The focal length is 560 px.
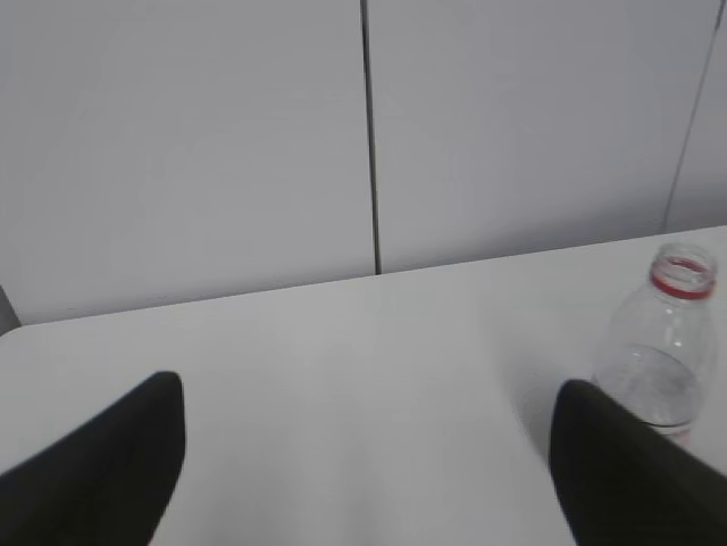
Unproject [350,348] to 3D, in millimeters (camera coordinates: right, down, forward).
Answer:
(-13, 95, 560)

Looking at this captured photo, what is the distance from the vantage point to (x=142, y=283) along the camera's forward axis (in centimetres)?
62.5

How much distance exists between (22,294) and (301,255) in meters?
0.298

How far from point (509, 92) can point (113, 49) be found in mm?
382

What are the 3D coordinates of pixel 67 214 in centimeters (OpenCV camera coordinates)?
(-29.4, -4.0, 56.0)

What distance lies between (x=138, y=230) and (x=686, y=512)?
0.587 m

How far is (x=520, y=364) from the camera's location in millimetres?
531

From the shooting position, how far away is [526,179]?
0.658 meters

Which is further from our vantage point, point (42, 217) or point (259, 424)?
point (42, 217)

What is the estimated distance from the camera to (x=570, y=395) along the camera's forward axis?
10.2 cm

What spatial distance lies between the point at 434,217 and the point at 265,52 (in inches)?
10.49

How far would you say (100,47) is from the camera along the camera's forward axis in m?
0.478

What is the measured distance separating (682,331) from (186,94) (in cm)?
43.7

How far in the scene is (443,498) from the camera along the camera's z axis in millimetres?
425

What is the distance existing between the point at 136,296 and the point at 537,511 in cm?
46.4

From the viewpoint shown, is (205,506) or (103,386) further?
(103,386)

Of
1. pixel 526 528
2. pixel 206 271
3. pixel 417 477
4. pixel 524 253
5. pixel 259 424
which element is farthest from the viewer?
pixel 524 253

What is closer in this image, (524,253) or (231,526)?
(231,526)

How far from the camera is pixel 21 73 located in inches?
18.78

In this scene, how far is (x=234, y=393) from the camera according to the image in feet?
1.711

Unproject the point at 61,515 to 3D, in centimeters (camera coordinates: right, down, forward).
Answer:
(-3.7, 3.2, 6.9)

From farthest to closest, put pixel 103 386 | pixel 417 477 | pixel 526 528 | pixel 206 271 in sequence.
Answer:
1. pixel 206 271
2. pixel 103 386
3. pixel 417 477
4. pixel 526 528

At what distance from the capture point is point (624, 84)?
2.035 feet
